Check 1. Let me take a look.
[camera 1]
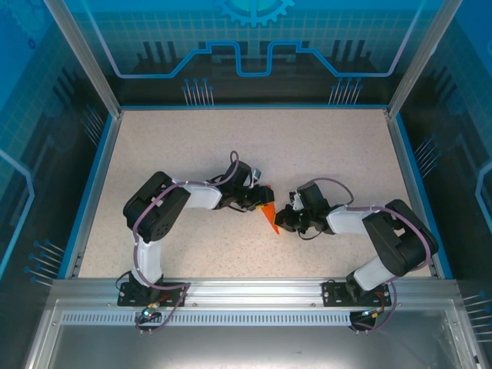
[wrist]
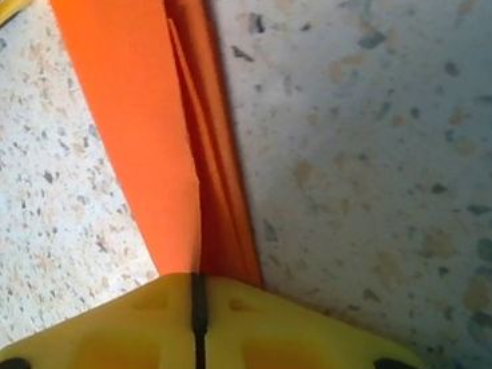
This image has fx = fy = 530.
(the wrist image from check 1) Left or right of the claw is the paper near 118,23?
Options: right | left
left
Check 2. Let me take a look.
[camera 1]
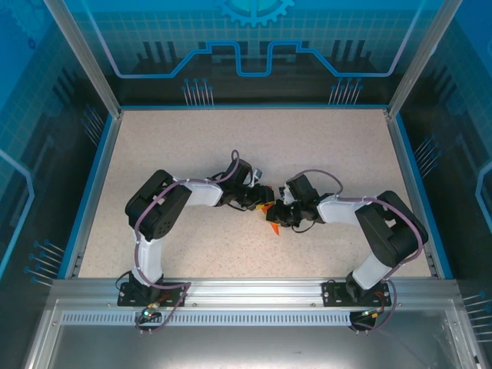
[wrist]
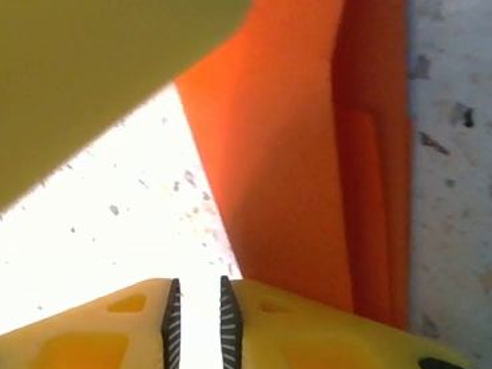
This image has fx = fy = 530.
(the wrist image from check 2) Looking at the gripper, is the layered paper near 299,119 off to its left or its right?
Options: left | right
right
